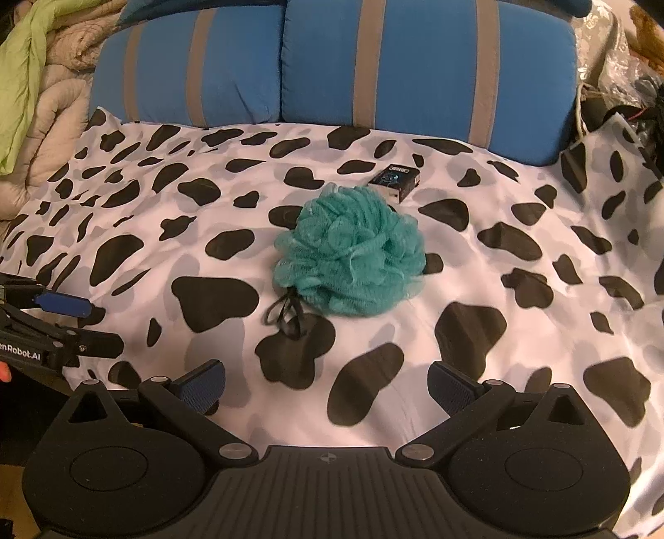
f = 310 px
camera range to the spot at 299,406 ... 25 centimetres
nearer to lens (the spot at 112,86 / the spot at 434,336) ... the spot at 434,336
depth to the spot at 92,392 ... 7 centimetres
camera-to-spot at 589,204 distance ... 36 centimetres
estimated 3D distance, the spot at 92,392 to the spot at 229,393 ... 20 centimetres
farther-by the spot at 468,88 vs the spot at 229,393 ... 17 centimetres
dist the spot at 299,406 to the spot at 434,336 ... 13 centimetres
